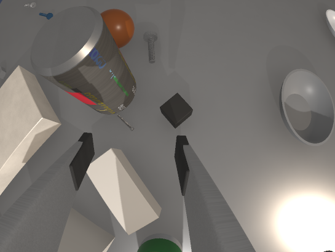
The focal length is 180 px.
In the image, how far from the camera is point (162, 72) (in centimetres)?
22.6

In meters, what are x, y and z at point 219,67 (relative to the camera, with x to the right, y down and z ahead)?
(0.069, -0.076, 0.223)

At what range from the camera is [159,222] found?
19.2cm

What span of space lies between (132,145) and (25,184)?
186 millimetres

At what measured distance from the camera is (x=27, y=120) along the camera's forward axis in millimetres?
179

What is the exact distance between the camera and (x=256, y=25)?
235mm

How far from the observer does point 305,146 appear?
0.199m

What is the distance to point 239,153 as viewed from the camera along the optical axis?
0.203m

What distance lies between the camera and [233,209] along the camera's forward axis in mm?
191

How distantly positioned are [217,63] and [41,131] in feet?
0.812

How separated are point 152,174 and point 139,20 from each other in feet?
0.728

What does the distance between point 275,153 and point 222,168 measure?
0.074 meters

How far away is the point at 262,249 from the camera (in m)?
0.178

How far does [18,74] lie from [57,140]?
0.119 metres

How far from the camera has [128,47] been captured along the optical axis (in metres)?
0.235

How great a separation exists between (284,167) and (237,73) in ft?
0.444

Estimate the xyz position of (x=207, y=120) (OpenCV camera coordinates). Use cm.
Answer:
(4.7, -0.6, 21.2)

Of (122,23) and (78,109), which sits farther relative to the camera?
(78,109)

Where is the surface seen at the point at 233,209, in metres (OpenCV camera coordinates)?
(0.081, 0.097, 0.191)
